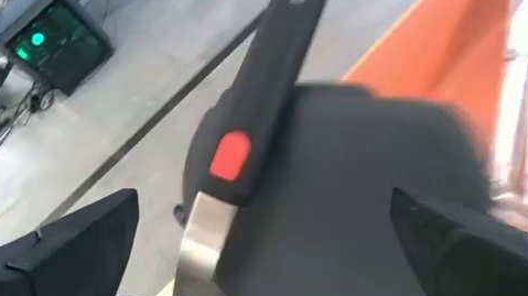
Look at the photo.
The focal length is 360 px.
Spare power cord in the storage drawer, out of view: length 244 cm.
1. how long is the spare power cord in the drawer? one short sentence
The spare power cord is 244 cm long.
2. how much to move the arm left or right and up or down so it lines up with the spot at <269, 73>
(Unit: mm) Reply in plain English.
About 4 mm right and 31 mm up.
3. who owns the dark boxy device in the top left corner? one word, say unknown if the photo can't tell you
Unknown
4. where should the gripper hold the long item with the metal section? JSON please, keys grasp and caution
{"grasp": "close on the black handle part", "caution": "keep clear of the red patch, it might be a button"}
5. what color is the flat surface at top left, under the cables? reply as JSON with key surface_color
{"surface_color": "light grey"}
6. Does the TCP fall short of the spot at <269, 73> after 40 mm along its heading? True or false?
True.
